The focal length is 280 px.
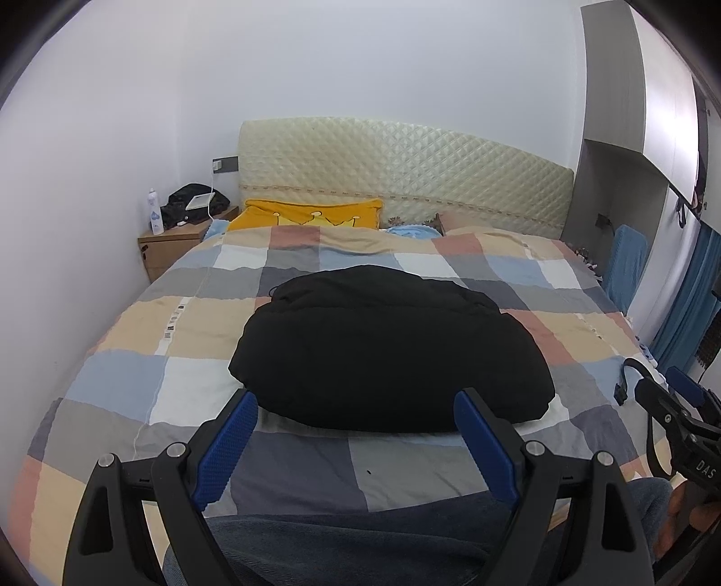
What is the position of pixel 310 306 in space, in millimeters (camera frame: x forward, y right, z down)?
(435, -74, -14)

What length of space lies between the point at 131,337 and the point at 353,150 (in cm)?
112.5

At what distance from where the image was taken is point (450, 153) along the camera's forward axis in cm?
107.7

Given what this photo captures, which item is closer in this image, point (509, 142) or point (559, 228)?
point (509, 142)

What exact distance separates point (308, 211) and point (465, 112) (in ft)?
3.038

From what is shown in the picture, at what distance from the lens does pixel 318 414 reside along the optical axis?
0.351 m

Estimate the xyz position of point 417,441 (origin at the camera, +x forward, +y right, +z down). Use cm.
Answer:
(39.4, 9.3, 19.7)

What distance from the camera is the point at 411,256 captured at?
0.966 metres

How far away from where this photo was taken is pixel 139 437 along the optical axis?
0.324m

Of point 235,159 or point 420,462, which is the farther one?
point 235,159

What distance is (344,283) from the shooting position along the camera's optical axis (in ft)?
1.594

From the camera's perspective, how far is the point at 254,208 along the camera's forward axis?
110.8 centimetres

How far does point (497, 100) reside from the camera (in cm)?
94.7

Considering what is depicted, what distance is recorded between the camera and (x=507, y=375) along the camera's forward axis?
15.21 inches

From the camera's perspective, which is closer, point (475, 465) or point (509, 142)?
point (475, 465)

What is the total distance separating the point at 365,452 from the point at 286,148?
49.29 inches

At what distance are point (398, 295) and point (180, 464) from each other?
0.430 metres

